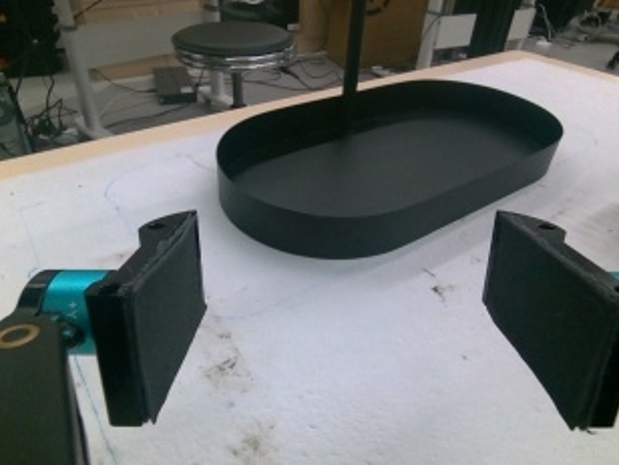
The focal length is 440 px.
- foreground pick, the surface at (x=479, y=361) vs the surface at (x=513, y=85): surface at (x=479, y=361)
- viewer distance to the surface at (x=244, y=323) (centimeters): 21.5
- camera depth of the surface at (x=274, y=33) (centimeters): 115.0
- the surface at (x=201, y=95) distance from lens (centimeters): 206.7
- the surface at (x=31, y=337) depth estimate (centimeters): 6.4
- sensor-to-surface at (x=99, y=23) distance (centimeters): 152.1
